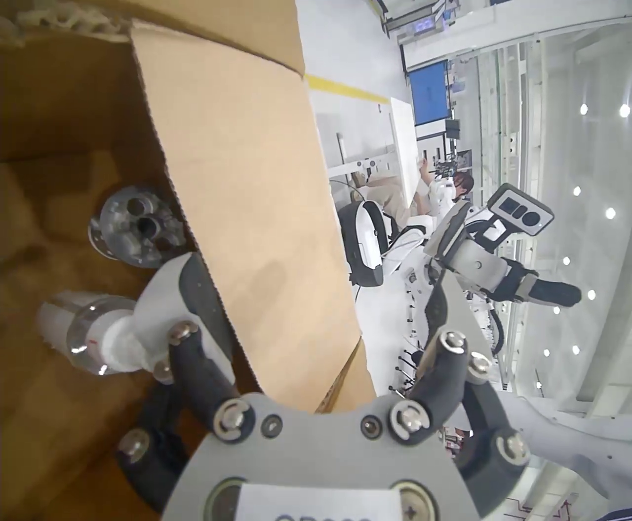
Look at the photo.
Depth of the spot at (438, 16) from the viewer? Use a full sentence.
Measured from the camera, the spot at (438, 16) is 4.335 m away.

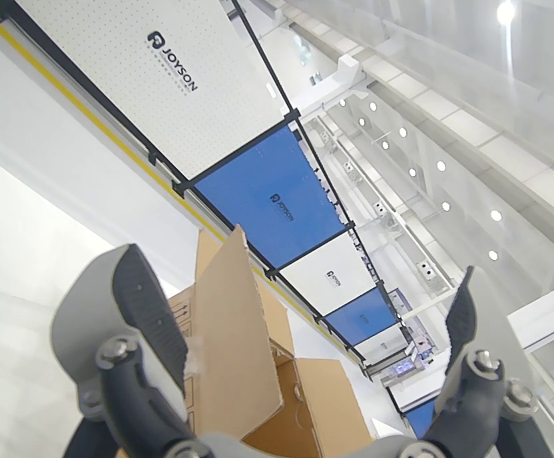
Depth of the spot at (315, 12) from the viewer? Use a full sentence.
Measured from the camera, the spot at (315, 12) is 10.670 m away.

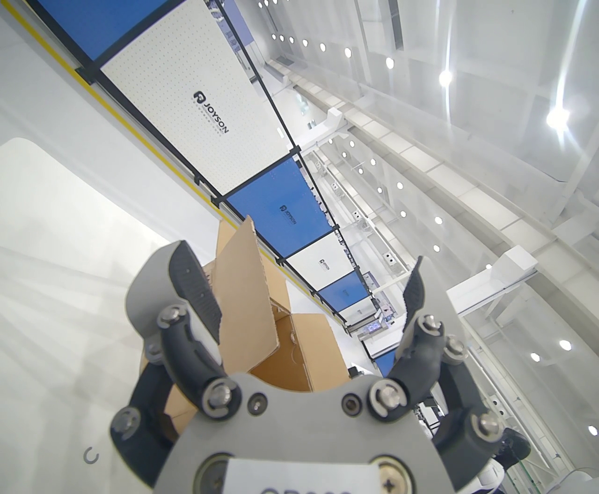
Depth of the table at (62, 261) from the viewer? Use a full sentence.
Measured from the camera, the table at (62, 261) is 0.319 m away.

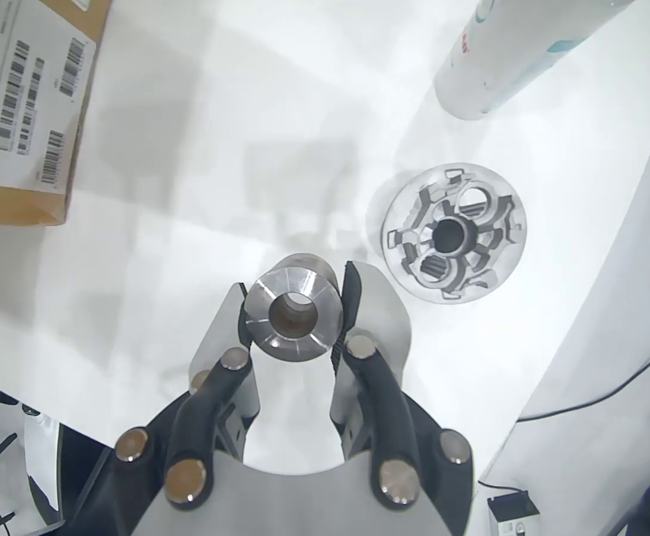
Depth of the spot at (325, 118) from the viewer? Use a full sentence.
Measured from the camera, the spot at (325, 118) is 0.171 m away.

